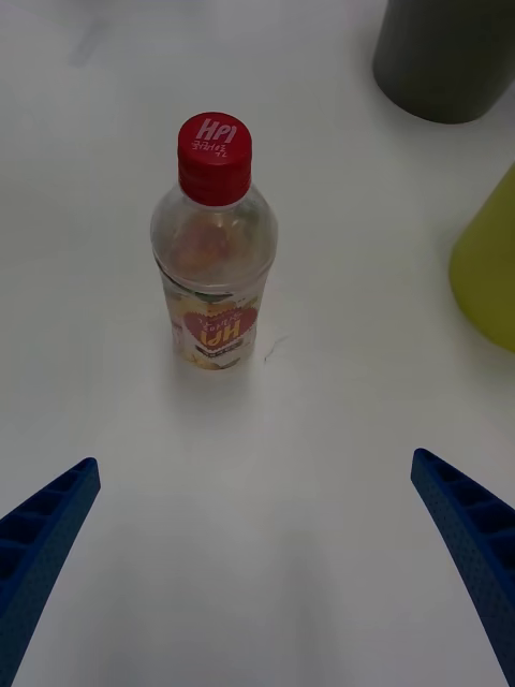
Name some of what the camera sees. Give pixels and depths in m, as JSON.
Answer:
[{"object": "green bin", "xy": [489, 269], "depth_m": 0.346}, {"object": "plastic bottle", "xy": [214, 251], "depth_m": 0.199}, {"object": "gray bin", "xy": [445, 54], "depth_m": 0.409}]

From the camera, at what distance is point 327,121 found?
0.463m

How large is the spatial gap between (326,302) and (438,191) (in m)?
0.188

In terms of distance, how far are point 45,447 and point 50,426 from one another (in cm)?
1.5

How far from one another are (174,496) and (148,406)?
2.79 inches

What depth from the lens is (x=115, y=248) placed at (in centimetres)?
37.5

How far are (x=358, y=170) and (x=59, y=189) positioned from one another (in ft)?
0.979

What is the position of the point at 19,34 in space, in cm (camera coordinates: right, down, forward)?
(-25.1, -33.6, 44.9)

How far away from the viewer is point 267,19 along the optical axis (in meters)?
0.515

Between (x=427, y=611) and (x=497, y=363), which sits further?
(x=497, y=363)

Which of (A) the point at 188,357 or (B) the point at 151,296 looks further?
(B) the point at 151,296

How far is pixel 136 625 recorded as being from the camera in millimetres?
275

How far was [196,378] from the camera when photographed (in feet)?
1.126

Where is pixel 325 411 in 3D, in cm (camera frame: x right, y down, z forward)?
(5.9, 5.3, 34.4)

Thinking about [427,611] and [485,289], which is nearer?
[427,611]

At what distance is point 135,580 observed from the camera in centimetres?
28.4

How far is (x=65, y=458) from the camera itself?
0.305 m

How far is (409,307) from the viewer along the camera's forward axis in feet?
1.268
